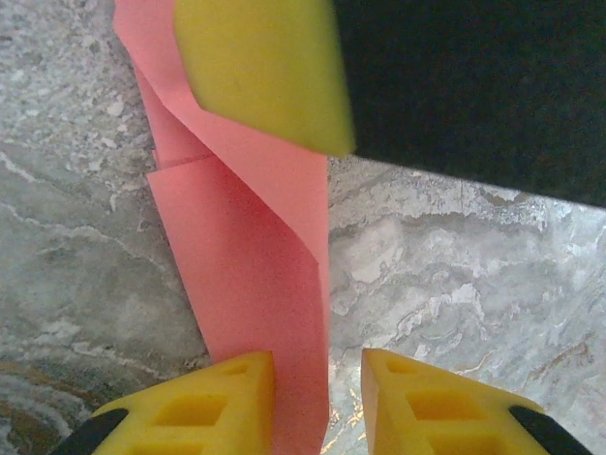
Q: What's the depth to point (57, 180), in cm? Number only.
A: 7.9
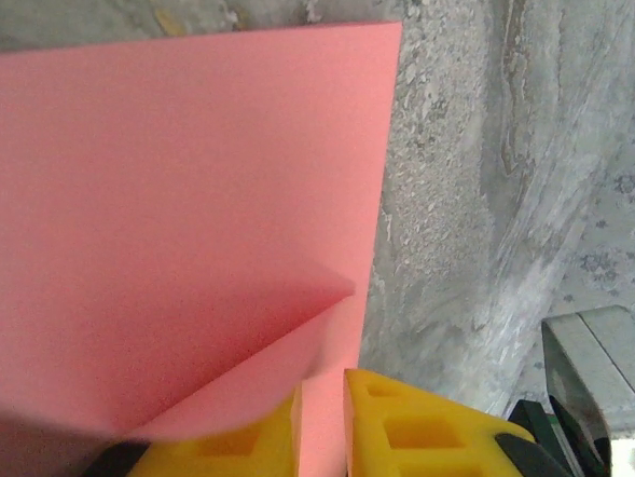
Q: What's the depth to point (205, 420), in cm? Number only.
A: 6.8
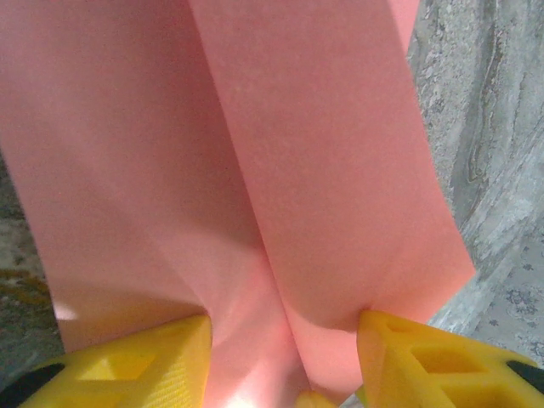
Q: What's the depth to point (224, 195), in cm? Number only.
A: 7.3
